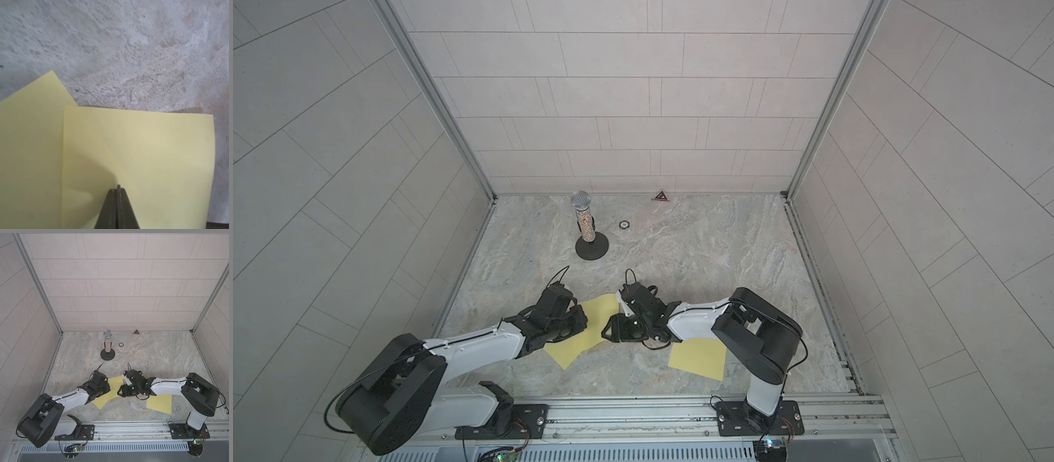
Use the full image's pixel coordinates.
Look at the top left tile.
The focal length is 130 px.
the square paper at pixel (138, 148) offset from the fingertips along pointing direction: 1.6 centimetres.
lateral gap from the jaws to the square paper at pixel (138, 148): 1.6 centimetres right.
